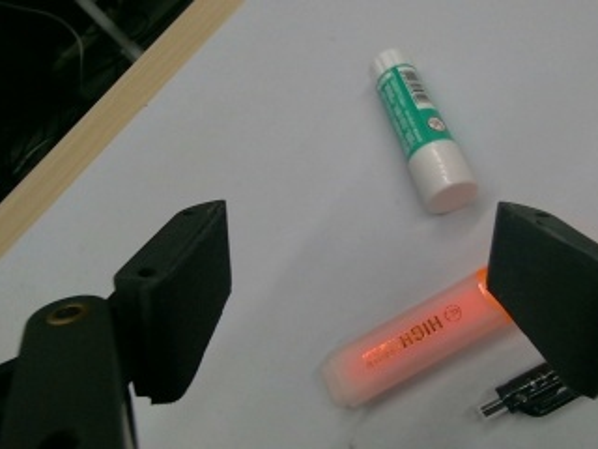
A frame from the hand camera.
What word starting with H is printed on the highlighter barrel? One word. HIGH
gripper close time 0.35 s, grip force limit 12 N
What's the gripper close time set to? The gripper close time is 0.35 s.
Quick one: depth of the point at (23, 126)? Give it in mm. ~1452 millimeters.
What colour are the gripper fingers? The gripper fingers are black.
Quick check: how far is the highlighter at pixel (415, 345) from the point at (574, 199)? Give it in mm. ~100 millimeters.
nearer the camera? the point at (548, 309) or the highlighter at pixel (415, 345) The point at (548, 309).
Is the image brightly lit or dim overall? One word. Dim
